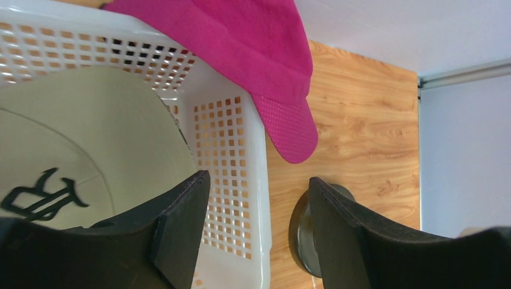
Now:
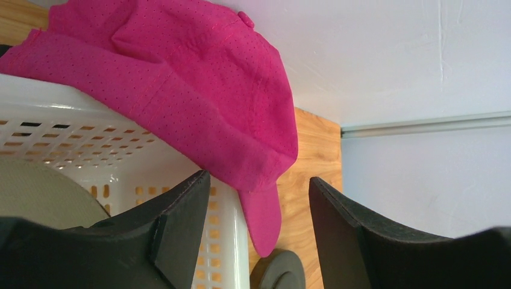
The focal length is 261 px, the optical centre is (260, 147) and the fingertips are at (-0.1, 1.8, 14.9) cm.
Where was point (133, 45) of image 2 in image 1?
out of view
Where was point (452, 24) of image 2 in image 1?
out of view
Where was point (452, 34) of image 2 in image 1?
out of view
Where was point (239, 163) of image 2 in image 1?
[247, 69]
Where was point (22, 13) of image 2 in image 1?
out of view
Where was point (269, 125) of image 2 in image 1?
[284, 48]
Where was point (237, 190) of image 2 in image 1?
[249, 92]
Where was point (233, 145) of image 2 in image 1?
[240, 55]
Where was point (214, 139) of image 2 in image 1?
[224, 49]
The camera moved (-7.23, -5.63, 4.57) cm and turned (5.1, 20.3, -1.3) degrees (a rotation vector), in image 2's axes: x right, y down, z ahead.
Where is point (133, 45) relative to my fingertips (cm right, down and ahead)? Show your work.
Same point in image 1: out of view, so can't triangulate
Estimated depth ≈ 13.3 cm
Right of the camera = (x - centre x) * depth / focal length = (133 - 260) * 13.3 / 261 = -6.5 cm
Down from the camera = (y - centre y) * depth / focal length = (45 - 147) * 13.3 / 261 = -5.2 cm
Offset = (right, down, depth) - fingertips = (-6.5, -5.2, 13.3) - (-0.1, 1.8, 14.9) = (-6.4, -7.0, -1.6) cm
Would the fingertips close on that exact spot? no
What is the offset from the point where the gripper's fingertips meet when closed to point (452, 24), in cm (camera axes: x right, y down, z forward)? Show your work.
Same point in image 1: out of view, so can't triangulate
Estimated depth ≈ 21.9 cm
Right of the camera ≈ 16.4 cm
Down from the camera ≈ -10.4 cm
Offset = (right, down, depth) - fingertips = (16.4, -10.4, 21.9) - (-0.1, 1.8, 14.9) = (16.5, -12.2, 7.0) cm
Would the fingertips close on that exact spot? no
